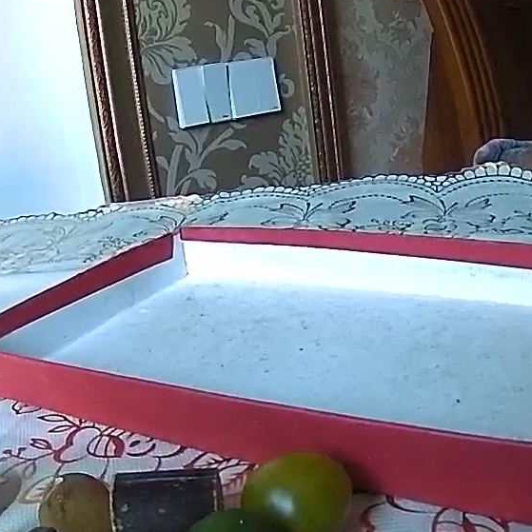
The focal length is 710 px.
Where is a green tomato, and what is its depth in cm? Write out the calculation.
Location: (304, 490)
Edges: (265, 463), (342, 530)
Span in pixels = sqrt((342 - 265)**2 + (530 - 463)**2) = 102 px
Physical span ~ 3.1 cm
Distance = focal length * physical span / span in pixels = 710 * 3.1 / 102 = 21.6 cm
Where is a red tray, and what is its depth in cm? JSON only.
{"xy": [467, 374], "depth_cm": 31.1}
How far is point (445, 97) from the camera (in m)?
1.214
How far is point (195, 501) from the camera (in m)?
0.205
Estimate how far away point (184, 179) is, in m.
1.011
